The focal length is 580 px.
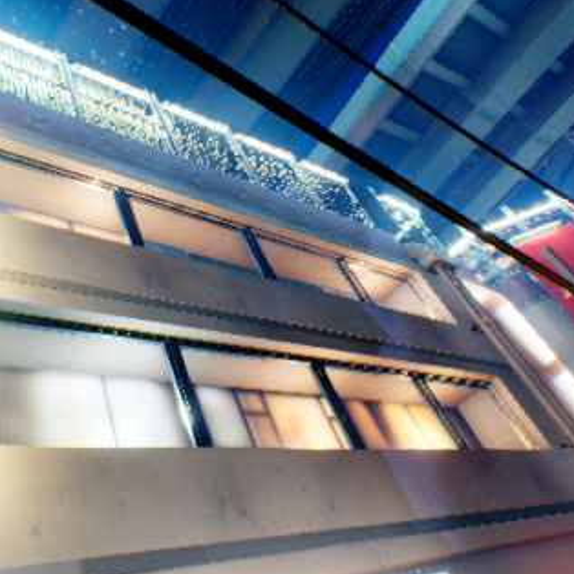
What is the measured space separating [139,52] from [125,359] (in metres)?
18.8

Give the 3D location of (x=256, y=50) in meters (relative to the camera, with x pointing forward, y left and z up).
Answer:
(23.03, 1.26, 9.79)

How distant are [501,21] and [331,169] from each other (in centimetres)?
1074

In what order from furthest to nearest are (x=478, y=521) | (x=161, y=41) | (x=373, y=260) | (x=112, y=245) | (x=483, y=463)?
(x=373, y=260) > (x=483, y=463) > (x=478, y=521) > (x=112, y=245) > (x=161, y=41)

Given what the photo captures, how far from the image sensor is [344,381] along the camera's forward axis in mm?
10784

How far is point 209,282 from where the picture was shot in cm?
864

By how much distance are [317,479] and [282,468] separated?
522 millimetres

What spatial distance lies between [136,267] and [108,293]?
79cm

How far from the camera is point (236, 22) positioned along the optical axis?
23.4 meters

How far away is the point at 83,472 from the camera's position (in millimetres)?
5264

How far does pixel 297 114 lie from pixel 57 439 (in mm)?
6014

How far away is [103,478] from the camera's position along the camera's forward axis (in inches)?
212

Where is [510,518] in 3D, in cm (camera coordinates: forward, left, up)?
(981, -318, -329)

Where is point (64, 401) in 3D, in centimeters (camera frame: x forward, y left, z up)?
(688, 265, -133)

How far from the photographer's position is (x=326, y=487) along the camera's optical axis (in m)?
7.40

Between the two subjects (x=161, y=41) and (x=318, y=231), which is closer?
(x=161, y=41)

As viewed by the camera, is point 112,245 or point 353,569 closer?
point 353,569

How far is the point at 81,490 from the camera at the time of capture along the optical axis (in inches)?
203

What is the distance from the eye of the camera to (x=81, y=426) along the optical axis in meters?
6.82

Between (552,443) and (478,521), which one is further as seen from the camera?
(552,443)

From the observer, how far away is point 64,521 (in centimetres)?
488

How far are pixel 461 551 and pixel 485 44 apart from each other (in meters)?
26.4

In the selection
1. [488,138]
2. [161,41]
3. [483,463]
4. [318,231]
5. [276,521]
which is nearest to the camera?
[161,41]
